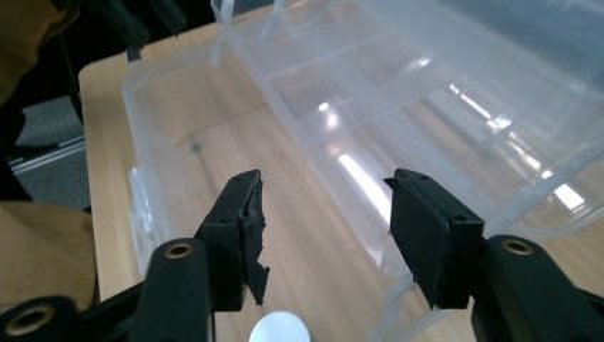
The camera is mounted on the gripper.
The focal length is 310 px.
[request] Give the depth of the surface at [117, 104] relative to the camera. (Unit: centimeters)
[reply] Its depth is about 44.4cm.
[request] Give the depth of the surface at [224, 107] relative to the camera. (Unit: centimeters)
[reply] Its depth is about 41.7cm.
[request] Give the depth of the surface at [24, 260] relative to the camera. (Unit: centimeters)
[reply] Its depth is about 25.5cm.
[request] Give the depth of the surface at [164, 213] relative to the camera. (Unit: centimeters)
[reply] Its depth is about 22.6cm.
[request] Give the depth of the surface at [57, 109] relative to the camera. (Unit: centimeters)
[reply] Its depth is about 142.4cm.
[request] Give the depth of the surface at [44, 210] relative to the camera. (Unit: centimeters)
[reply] Its depth is about 33.7cm.
